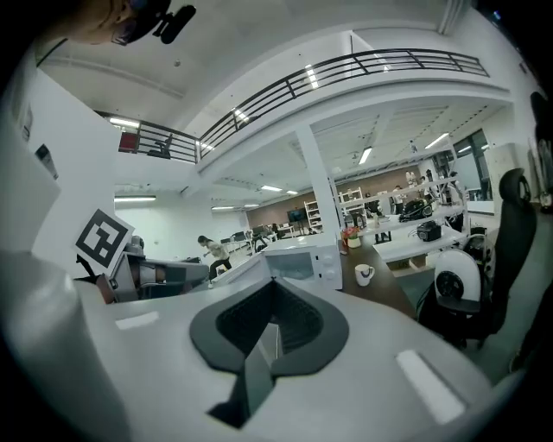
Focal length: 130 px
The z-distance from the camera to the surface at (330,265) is 0.558 m.
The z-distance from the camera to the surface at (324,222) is 1.574 m.
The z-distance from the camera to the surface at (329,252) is 0.556 m.
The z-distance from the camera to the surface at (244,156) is 2.045 m.
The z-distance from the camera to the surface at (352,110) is 1.256 m.
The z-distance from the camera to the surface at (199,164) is 2.473 m.
